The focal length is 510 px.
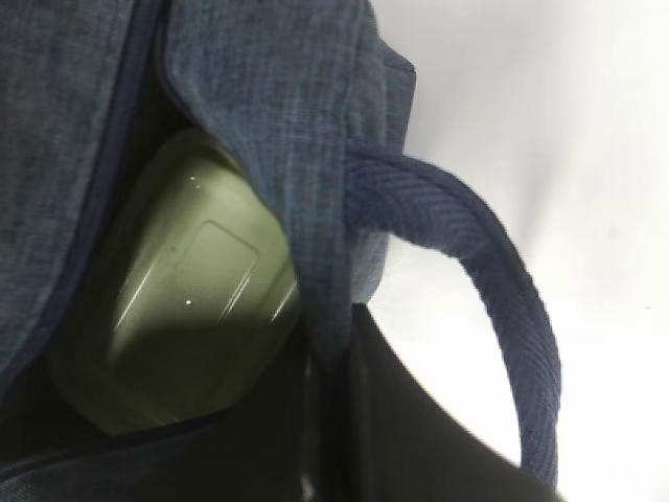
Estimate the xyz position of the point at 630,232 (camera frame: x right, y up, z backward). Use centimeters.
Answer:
(15.4, 0.0, -27.1)

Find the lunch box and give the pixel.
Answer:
(192, 302)

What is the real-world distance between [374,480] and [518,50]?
26.6 centimetres

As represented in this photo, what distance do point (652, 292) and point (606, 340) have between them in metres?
0.03

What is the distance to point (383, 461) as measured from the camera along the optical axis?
6.4 cm

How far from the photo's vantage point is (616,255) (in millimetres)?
273

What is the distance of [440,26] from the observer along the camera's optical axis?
0.28 metres

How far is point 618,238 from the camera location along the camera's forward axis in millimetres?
272

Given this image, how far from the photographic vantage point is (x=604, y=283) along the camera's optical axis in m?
0.27

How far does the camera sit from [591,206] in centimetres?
27.3

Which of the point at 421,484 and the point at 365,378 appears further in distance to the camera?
the point at 365,378

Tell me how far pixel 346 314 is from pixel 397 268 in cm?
17.6

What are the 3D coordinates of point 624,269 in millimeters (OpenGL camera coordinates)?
(152, -20, -272)

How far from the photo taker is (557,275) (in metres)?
0.28

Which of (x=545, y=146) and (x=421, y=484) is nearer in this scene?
(x=421, y=484)

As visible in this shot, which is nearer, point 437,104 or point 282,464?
point 282,464

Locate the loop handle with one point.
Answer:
[492,271]

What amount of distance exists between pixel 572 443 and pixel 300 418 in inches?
10.30

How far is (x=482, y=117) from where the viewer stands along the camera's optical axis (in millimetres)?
280
